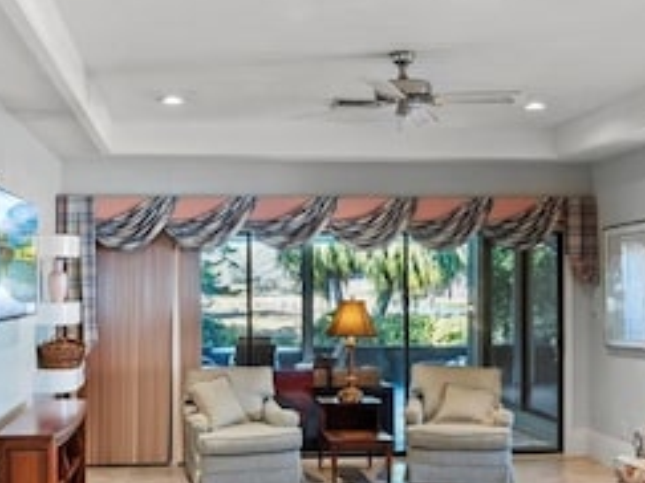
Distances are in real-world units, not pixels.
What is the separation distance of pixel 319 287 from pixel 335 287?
0.13m

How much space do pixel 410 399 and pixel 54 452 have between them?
316 cm

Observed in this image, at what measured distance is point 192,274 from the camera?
746 centimetres

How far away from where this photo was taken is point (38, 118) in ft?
17.7

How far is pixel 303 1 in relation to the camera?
3.92m

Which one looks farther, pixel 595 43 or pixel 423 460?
pixel 423 460

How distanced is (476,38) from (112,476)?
425 cm

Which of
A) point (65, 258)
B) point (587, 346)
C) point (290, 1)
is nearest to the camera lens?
point (290, 1)

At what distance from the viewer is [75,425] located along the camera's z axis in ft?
16.6

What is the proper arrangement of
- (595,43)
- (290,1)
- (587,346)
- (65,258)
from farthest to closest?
1. (587,346)
2. (65,258)
3. (595,43)
4. (290,1)

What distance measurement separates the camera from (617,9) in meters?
4.20

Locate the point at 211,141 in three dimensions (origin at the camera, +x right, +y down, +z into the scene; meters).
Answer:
(-0.83, -0.73, 6.93)

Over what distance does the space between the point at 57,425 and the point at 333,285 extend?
328 cm

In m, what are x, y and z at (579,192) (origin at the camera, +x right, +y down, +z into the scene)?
(2.04, -0.39, 7.83)

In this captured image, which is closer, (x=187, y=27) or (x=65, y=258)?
(x=187, y=27)

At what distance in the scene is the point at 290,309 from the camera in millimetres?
7658

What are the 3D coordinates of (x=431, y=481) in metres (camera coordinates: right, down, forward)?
(0.73, 1.66, 6.56)

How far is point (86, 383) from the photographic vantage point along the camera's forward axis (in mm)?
7320

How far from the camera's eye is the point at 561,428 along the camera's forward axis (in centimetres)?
789

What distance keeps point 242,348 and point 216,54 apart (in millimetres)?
3322

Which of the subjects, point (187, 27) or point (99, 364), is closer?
point (187, 27)

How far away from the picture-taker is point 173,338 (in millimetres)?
7397

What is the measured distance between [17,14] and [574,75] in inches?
133
